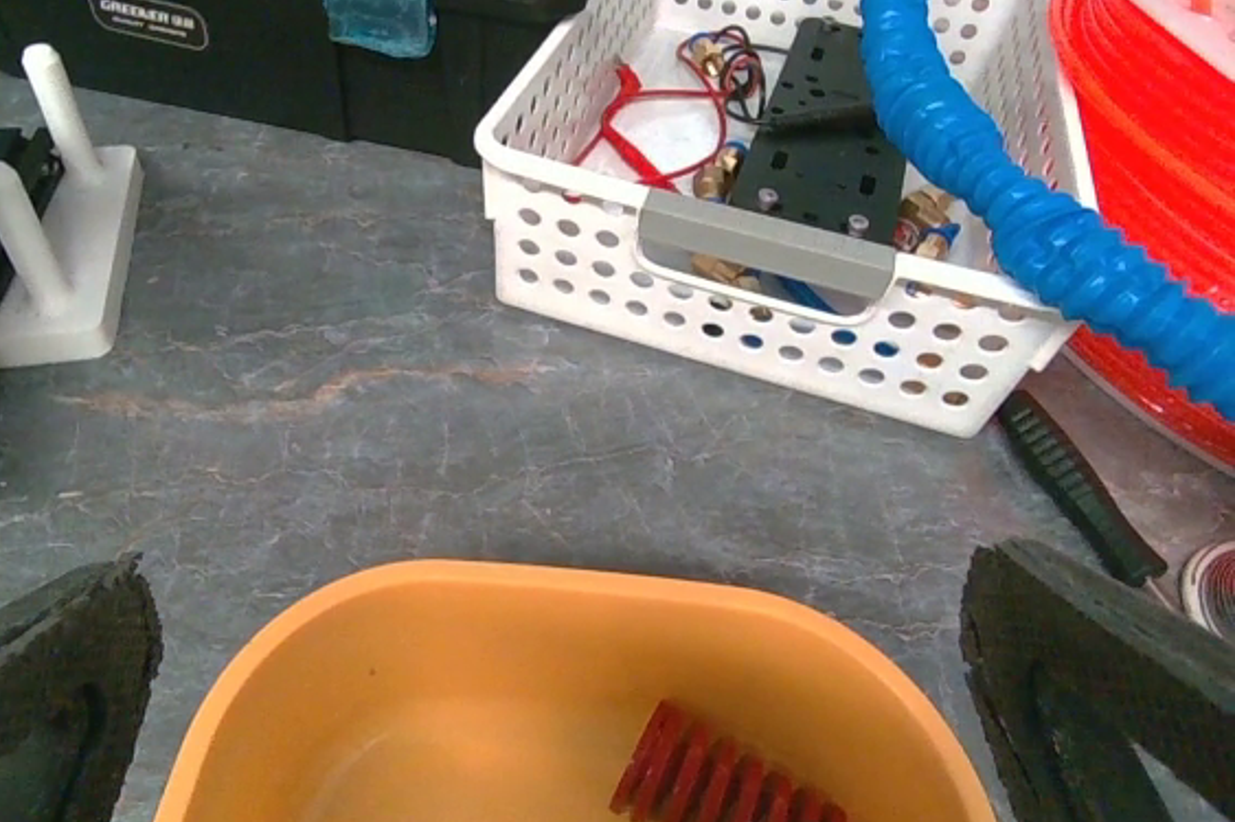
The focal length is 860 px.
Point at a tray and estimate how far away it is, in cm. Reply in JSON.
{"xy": [492, 623], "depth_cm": 20.3}
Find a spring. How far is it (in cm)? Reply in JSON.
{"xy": [720, 796], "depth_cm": 19.7}
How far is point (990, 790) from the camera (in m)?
0.229
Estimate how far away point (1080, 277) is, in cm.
22.6
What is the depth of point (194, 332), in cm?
32.9
